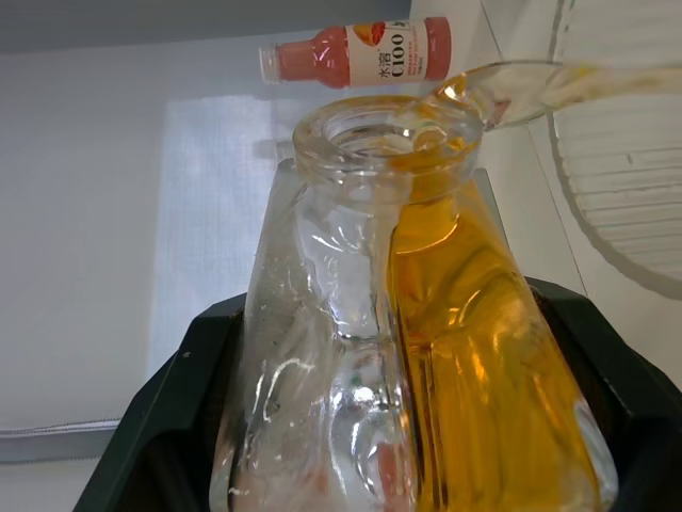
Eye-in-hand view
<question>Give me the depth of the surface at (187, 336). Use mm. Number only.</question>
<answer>71</answer>
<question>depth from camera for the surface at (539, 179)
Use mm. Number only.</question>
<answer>265</answer>
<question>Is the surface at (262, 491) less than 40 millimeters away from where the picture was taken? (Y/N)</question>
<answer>N.</answer>
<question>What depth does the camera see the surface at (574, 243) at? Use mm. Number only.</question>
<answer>231</answer>
